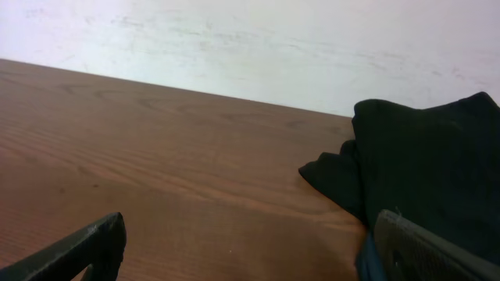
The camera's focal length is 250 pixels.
The separation between the fingertips and the clothes at pixel (437, 168) measures 374 millimetres.
